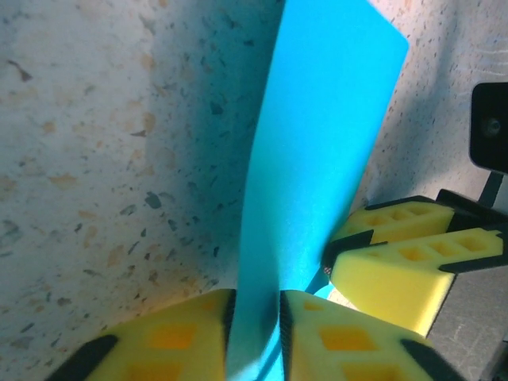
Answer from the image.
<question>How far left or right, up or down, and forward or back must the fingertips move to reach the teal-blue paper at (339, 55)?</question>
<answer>I'd say 23 mm right, 67 mm up and 29 mm forward.</answer>
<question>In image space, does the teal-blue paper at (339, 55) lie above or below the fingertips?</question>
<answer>In the photo, the teal-blue paper at (339, 55) is above the fingertips.</answer>
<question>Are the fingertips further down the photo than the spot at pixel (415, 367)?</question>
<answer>No.</answer>
